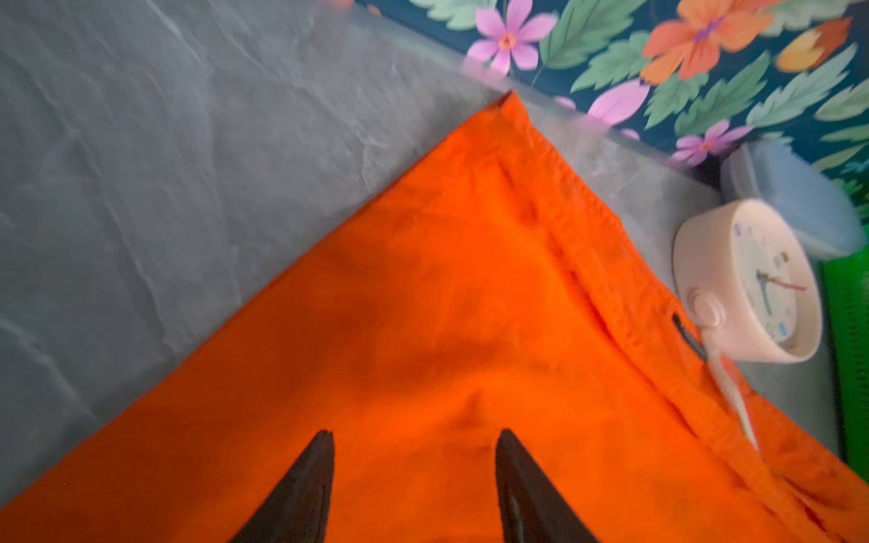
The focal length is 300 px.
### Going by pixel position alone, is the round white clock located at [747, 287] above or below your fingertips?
In the frame, the round white clock located at [747, 287] is above the fingertips.

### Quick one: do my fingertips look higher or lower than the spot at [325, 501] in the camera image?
The fingertips are higher in the camera image.

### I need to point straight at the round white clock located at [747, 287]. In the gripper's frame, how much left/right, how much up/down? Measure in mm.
The alignment correction needed for the round white clock located at [747, 287] in the gripper's own frame is 261 mm right and 26 mm down.

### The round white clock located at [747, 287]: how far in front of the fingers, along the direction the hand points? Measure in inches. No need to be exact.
About 6 in, forward only.

